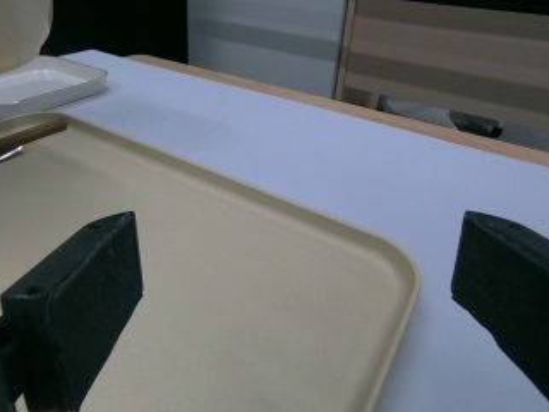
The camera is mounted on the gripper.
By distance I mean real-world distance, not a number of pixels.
- distance the point at [359, 356] to the point at [539, 208]: 22 cm.
- camera depth of the point at [539, 208]: 29 cm.
- proximity winner the point at [505, 79] vs the point at [359, 356]: The point at [359, 356].
